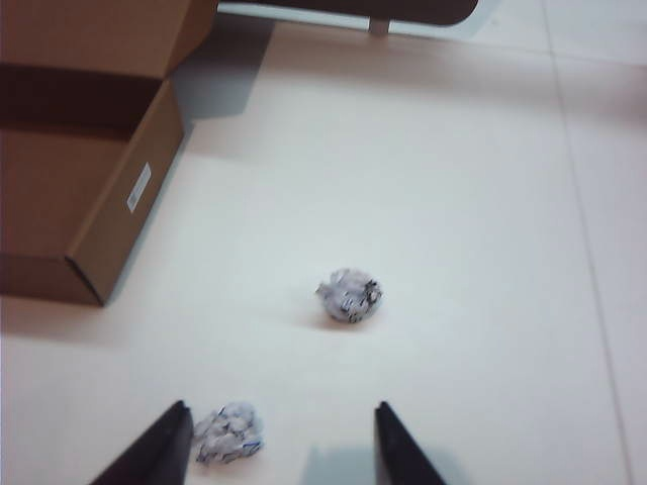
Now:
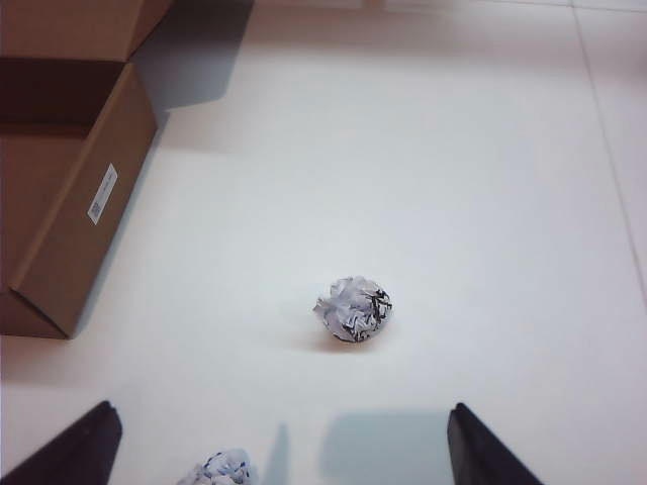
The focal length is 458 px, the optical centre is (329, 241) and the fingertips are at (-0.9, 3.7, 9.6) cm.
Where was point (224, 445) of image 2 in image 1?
[235, 398]
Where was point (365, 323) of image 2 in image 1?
[358, 307]
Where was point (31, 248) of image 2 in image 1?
[83, 225]
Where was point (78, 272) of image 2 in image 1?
[115, 250]
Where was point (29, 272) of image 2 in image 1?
[80, 245]
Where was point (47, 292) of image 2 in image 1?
[92, 263]
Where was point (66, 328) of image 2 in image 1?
[102, 297]
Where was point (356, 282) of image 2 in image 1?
[352, 273]
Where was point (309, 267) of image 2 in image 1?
[313, 259]
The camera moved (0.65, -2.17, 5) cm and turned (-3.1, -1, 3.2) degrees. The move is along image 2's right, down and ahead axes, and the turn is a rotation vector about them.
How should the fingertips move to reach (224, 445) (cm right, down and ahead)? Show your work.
In image 1: (235, 398)
Lens distortion: small
Corrected for the turn = (235, 398) rotated by (3.1, 1, -3.2) degrees = (253, 375)
Disparity in y = 375 - 445 = -70 px
Pixels from centre = 375 - 241 = 134 px
Depth = (focal length * move down - pixels from centre * move ahead) / disparity = (458 * (-2.17) - 134 * 5) / (-70) = (-993.86 - 670) / (-70) = -1663.86 / (-70) = 23.8 cm
Right of the camera = (x - centre x) * depth / focal length = (224 - 329) * 23.8 / 458 = -5.5 cm
Down from the camera = (y - centre y) * depth / focal length = (445 - 241) * 23.8 / 458 = 10.6 cm
Offset = (right, down, depth) - fingertips = (-5.5, 10.6, 23.8) - (-0.9, 3.7, 9.6) = (-4.6, 6.9, 14.2) cm
Between the fingers? no
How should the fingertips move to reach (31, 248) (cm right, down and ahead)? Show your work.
In image 1: (83, 225)
Lens distortion: small
Corrected for the turn = (83, 225) rotated by (3.1, 1, -3.2) degrees = (91, 214)
Disparity in x = 91 - 31 = 60 px
Pixels from centre = 91 - 329 = -238 px
Depth = (focal length * move right - pixels from centre * move ahead) / disparity = (458 * 0.65 - (-238) * 5) / 60 = (297.7 - (-1190)) / 60 = 1487.7 / 60 = 24.8 cm
Right of the camera = (x - centre x) * depth / focal length = (31 - 329) * 24.8 / 458 = -16.1 cm
Down from the camera = (y - centre y) * depth / focal length = (248 - 241) * 24.8 / 458 = 0.4 cm
Offset = (right, down, depth) - fingertips = (-16.1, 0.4, 24.8) - (-0.9, 3.7, 9.6) = (-15.2, -3.3, 15.2) cm
Between the fingers? no
